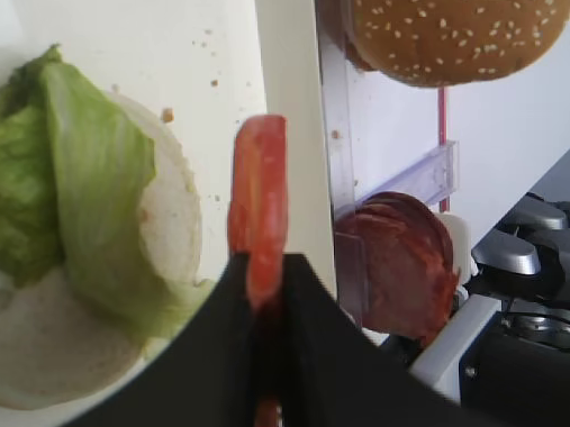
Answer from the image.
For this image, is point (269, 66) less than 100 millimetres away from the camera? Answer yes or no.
no
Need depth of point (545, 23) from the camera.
207 millimetres
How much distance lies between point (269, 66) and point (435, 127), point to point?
186 millimetres
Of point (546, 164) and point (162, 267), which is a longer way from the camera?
point (546, 164)
